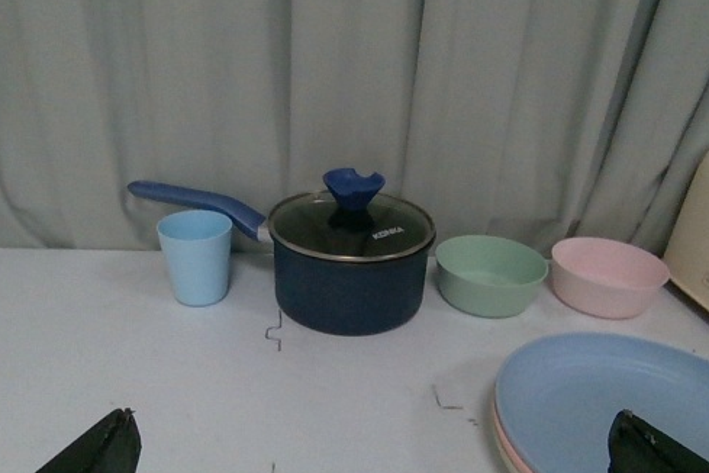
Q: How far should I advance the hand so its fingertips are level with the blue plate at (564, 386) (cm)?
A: about 30.6 cm
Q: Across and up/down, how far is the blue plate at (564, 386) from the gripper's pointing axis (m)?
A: 0.209 m right / 0.244 m down
